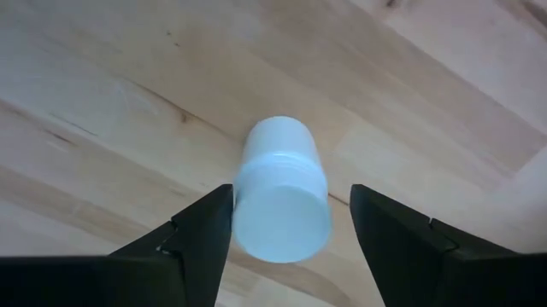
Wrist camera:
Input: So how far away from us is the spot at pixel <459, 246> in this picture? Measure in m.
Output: 0.061 meters
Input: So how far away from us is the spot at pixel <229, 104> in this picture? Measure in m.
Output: 0.150 meters
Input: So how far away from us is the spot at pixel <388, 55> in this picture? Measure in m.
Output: 0.137 meters
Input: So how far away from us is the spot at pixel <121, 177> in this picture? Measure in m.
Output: 0.172 meters
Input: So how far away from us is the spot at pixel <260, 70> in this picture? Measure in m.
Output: 0.142 meters
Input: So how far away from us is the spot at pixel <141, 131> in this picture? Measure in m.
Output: 0.159 meters
